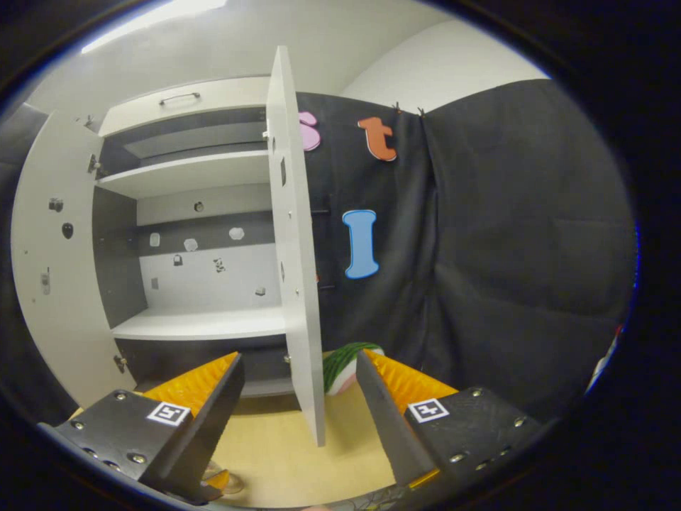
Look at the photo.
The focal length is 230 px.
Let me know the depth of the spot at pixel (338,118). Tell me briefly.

33.0 inches, roughly.

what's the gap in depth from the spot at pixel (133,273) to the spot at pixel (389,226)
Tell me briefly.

Something like 19.6 inches.

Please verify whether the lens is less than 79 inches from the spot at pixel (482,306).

yep

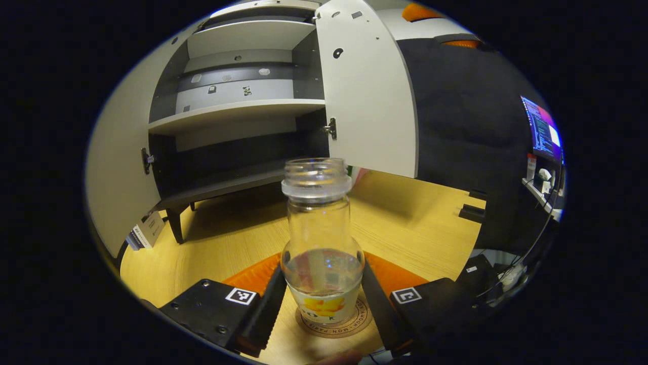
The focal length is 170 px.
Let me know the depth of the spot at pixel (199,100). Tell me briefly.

15.1 inches, roughly.

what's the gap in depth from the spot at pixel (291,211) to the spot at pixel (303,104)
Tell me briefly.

Something like 10.0 inches.

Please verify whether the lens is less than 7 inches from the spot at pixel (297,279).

yep

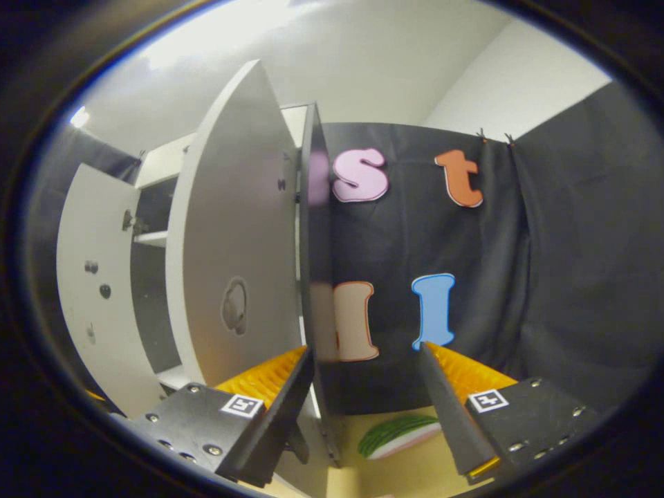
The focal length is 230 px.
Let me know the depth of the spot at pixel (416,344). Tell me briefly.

26.0 inches, roughly.

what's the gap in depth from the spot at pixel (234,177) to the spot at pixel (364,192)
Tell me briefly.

Something like 21.0 inches.

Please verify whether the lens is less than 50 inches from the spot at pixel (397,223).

yep

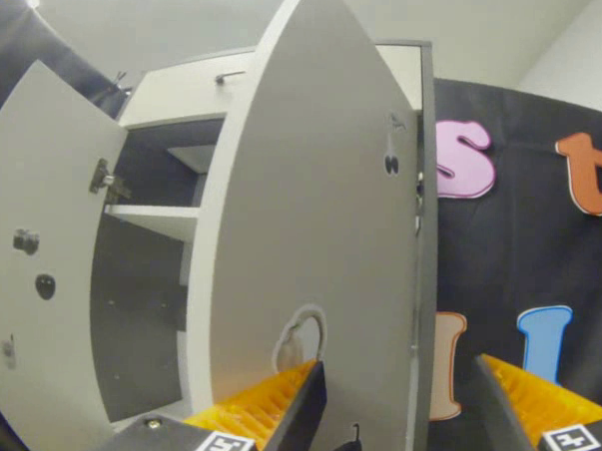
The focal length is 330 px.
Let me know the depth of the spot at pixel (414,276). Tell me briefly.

12.2 inches, roughly.

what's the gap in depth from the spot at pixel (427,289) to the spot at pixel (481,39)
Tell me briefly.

Something like 40.9 inches.

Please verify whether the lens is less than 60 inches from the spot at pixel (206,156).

yep

